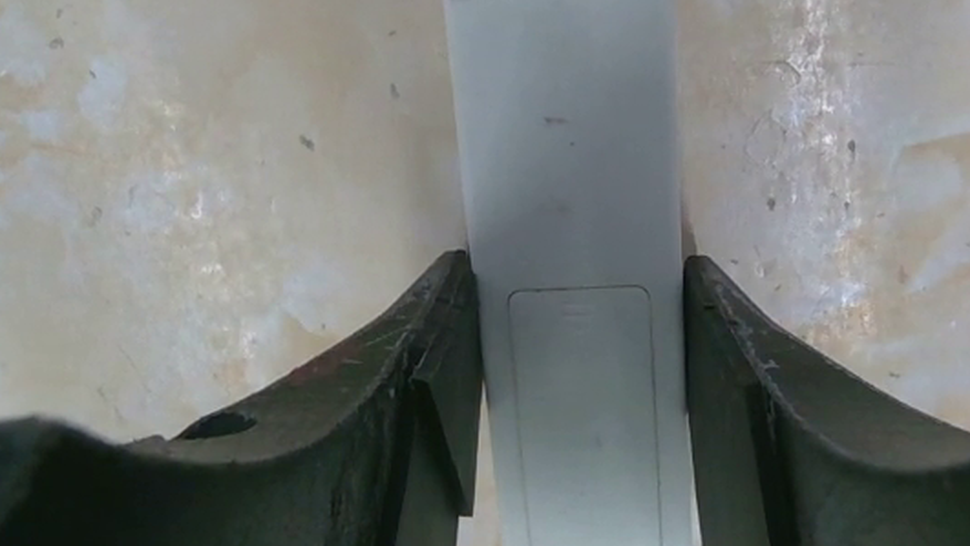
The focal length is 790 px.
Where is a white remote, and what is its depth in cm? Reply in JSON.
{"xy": [558, 48], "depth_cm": 12.1}
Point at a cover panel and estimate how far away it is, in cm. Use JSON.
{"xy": [579, 422], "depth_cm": 13.6}
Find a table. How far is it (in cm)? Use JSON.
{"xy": [105, 48], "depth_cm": 14.4}
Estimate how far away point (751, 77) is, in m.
0.145
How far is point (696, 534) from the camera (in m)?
0.144
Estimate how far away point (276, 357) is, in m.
0.158
